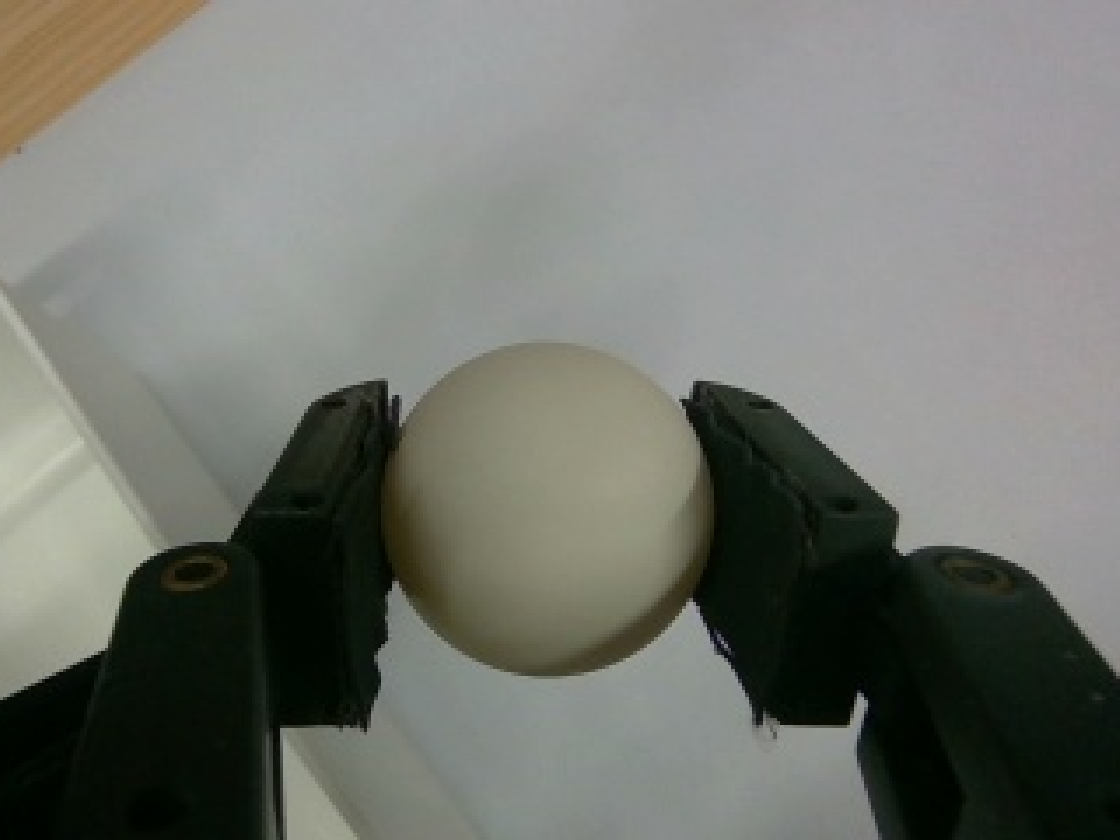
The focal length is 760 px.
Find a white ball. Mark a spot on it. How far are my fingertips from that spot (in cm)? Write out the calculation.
Where the fingertips would meet: pixel (533, 470), depth ≈ 11.4 cm
White ball: pixel (547, 509), depth ≈ 8.6 cm
Forward = object depth − fingertip depth = 8.6 − 11.4 = -2.8 cm
Right of the fingertips ≈ -0.1 cm
Down from the fingertips ≈ 0.3 cm
Straight-line distance = √(forward² + right² + down²) = √((-2.8)² + (-0.1)² + 0.3²) = 2.8 cm
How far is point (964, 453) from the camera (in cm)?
24.8
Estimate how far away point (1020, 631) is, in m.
0.06
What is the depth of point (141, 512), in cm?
16.5
